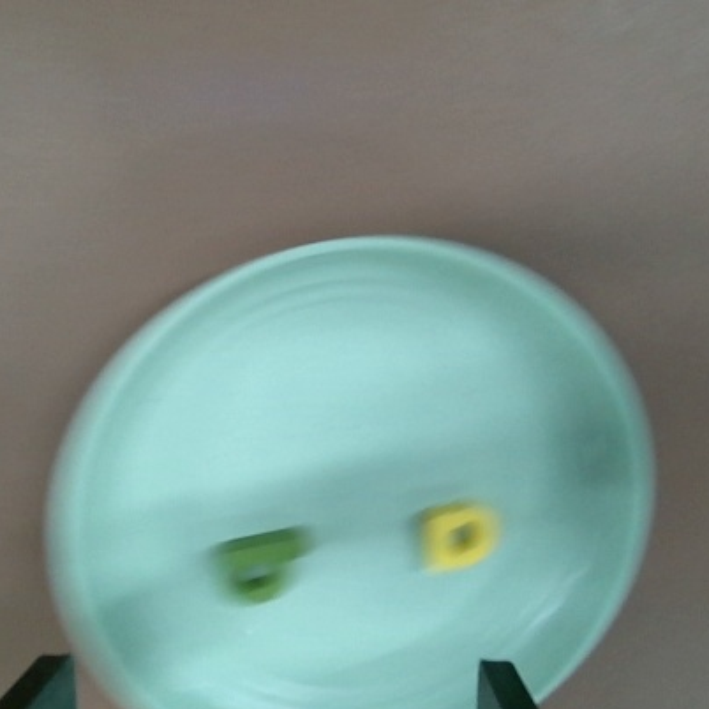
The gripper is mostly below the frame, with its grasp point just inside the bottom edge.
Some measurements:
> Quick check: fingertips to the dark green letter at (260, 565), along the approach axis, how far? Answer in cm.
The dark green letter at (260, 565) is 8.2 cm ahead.
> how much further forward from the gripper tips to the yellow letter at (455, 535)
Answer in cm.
The yellow letter at (455, 535) is 9.3 cm ahead.
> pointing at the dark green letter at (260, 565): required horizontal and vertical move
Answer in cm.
You'd go 1.3 cm left and 0.0 cm up.
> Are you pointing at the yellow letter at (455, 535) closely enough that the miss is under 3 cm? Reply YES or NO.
NO
